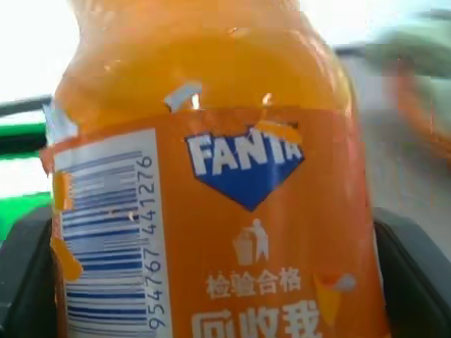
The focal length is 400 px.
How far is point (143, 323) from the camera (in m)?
0.060
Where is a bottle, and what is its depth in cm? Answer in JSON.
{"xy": [220, 293], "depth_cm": 5.7}
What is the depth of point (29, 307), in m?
0.064
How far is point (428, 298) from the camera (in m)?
0.063
